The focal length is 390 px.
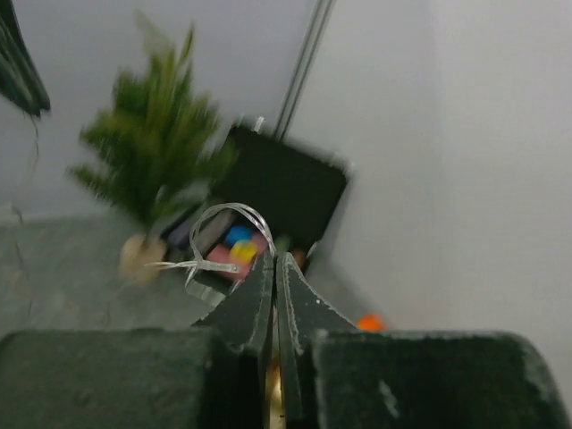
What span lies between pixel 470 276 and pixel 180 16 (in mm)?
729

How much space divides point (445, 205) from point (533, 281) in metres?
0.188

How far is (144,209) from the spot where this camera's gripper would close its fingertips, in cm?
49.6

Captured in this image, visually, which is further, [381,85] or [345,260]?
[345,260]

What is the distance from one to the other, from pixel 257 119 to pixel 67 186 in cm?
47.3

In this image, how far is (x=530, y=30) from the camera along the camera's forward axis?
0.585 metres

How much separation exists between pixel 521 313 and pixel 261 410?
698mm

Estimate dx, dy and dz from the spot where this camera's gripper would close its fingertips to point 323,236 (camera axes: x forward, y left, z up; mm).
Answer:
(754, -90, -33)

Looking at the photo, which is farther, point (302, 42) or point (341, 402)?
point (302, 42)

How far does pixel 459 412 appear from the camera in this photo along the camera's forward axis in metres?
0.030

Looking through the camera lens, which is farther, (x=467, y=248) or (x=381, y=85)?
(x=381, y=85)

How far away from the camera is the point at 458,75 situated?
0.675m

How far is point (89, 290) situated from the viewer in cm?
65.0

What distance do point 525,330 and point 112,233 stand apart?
77.4cm

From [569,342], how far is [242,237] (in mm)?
610

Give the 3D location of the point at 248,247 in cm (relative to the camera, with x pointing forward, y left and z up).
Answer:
(84.2, 8.1, -7.1)

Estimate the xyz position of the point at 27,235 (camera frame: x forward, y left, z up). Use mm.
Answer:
(704, 481, -39)

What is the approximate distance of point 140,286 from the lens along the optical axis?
0.692 meters

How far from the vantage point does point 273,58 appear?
915mm

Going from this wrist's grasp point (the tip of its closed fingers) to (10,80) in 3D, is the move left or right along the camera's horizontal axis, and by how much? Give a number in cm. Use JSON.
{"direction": "left", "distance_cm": 16.6}

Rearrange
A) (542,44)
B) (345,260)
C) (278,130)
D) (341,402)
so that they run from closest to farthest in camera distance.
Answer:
(341,402), (542,44), (345,260), (278,130)

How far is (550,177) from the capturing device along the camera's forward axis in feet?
1.911

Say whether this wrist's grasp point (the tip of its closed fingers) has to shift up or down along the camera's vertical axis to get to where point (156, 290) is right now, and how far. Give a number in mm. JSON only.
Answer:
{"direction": "down", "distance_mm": 121}

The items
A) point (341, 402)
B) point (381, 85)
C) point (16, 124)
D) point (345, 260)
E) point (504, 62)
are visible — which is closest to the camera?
point (341, 402)

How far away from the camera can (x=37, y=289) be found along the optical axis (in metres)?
0.621

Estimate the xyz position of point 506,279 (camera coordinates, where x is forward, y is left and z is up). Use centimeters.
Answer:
(64.4, -36.7, -10.8)

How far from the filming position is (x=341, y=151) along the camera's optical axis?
89.8 centimetres
